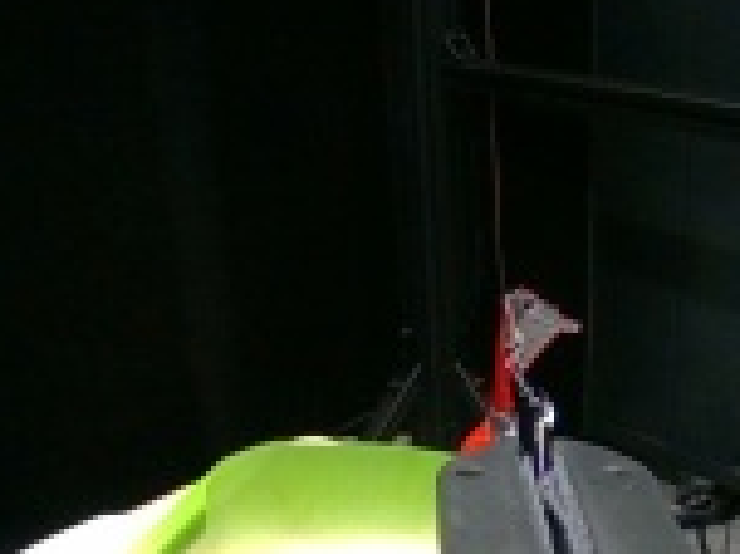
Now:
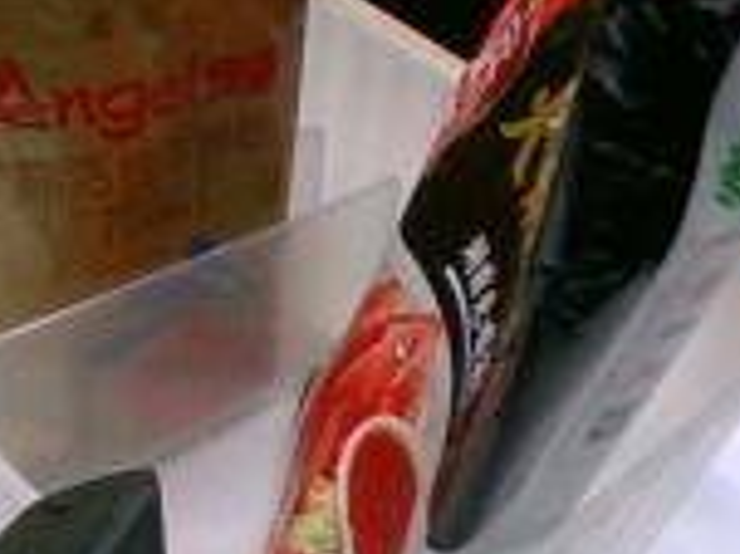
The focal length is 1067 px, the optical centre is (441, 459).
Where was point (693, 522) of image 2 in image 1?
out of view
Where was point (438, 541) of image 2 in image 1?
out of view
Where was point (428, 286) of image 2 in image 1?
out of view
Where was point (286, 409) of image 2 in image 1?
out of view
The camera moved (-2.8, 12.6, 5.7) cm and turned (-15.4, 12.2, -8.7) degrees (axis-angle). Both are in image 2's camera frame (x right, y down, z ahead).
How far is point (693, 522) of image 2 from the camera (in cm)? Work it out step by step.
Match in image 1: out of view, so can't triangulate
Depth by eye: about 30.6 cm
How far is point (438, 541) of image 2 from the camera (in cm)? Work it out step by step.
Match in image 1: out of view, so can't triangulate
Depth by eye: about 14.4 cm
